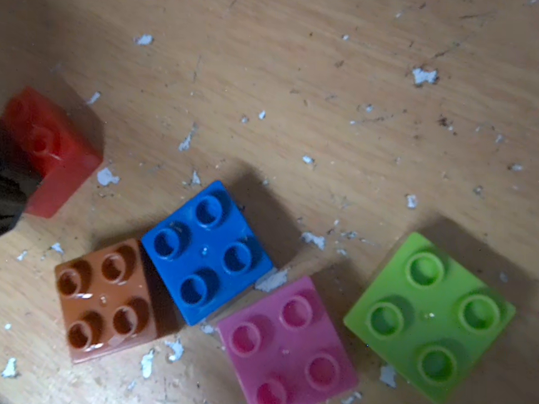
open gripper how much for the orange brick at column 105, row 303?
1.2 inches wide.

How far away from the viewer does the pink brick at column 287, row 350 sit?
The depth is 4.8 inches.

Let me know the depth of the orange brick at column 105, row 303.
Maybe 5.3 inches.

